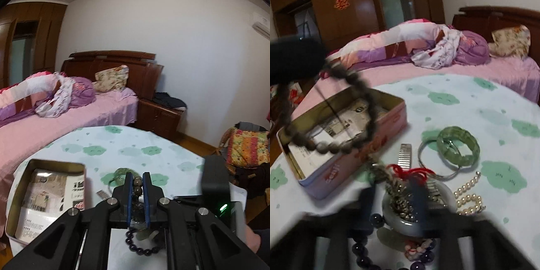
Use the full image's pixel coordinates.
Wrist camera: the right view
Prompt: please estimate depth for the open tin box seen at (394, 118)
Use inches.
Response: Around 8.9 in.

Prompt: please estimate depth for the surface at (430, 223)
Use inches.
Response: Around 2.6 in.

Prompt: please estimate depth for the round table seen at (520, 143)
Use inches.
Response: Around 7.4 in.

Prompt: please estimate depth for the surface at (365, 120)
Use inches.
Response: Around 10.9 in.

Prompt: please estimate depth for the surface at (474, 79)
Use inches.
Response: Around 13.3 in.

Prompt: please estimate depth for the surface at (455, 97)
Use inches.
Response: Around 11.8 in.

